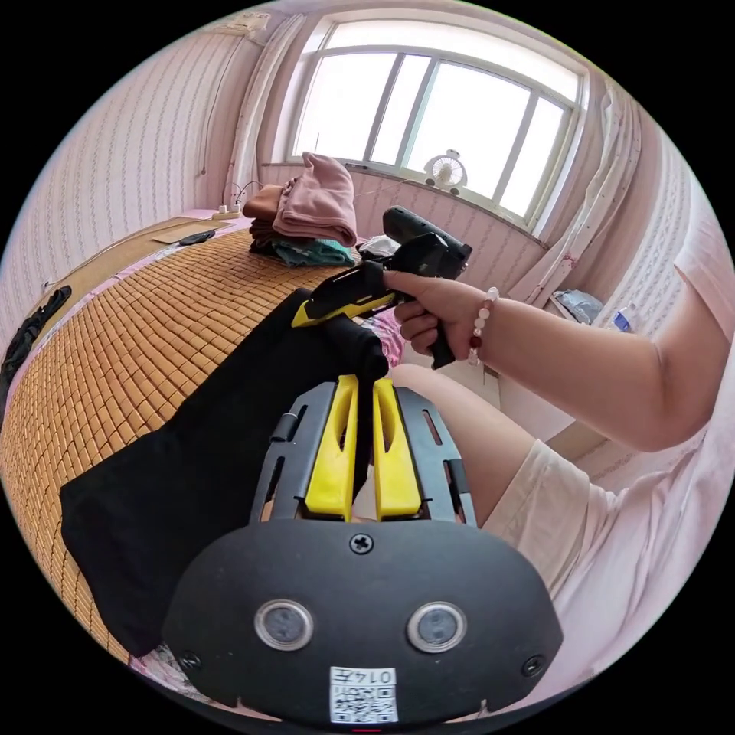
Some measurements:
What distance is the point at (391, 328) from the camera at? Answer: 50.5 centimetres
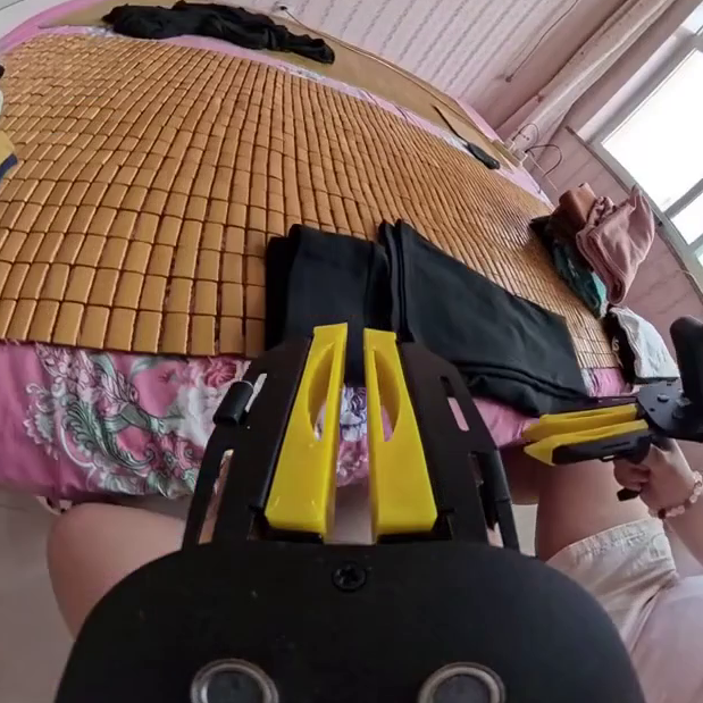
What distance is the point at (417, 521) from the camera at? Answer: 6.3 centimetres
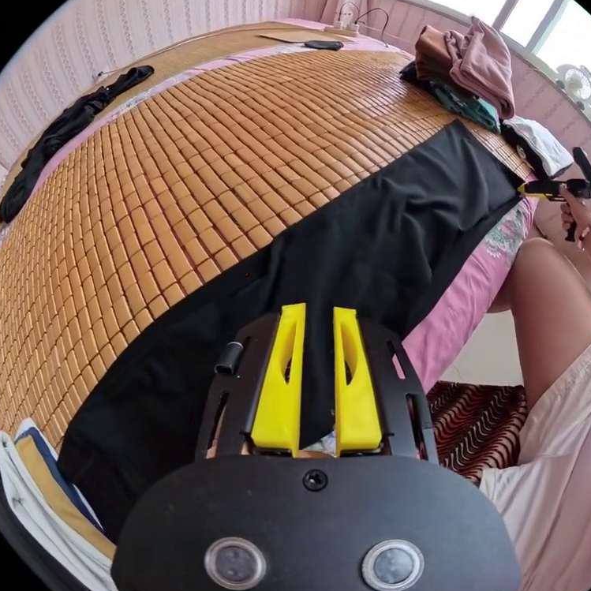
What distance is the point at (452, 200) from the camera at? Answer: 30.7 centimetres
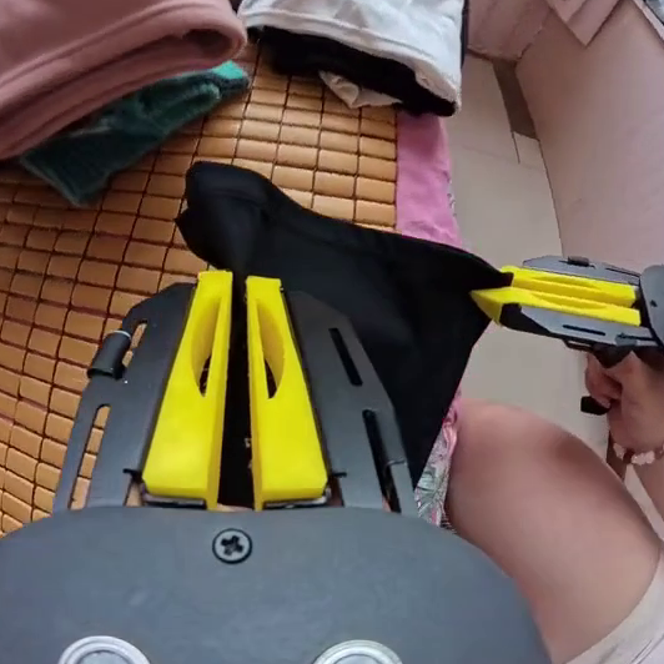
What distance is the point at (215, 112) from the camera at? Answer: 30.4 centimetres
